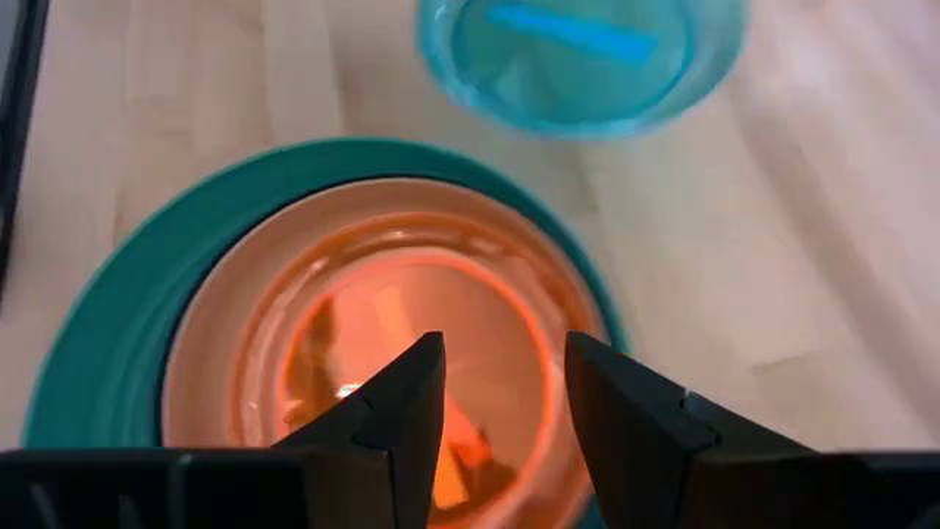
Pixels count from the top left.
Based on the wrist camera, what up or down move of the end effector aligns it with the cyan plate at (579, 53)?
(a) up: 3.1 inches (b) down: 3.1 inches
-> (a)
Based on the wrist camera, what up or down move of the end effector aligns it with the teal plate at (102, 366)?
(a) down: 2.2 inches (b) up: 2.2 inches
-> (a)
how far left or right do the fingers have to go to be in line with the teal plate at (102, 366)
(a) left: 6.7 inches (b) right: 6.7 inches
-> (a)
Tell me the along-axis distance from the gripper's tips to the cyan plate at (579, 53).
(a) 5.0 inches (b) 2.3 inches (c) 1.1 inches (d) 10.5 inches
-> (d)
Can you see if the orange plate at (391, 338) is left of the fingertips?
(a) Yes (b) No
-> (a)
what depth is the orange plate at (391, 338) at
(a) 5.2 inches (b) 8.9 inches
-> (b)
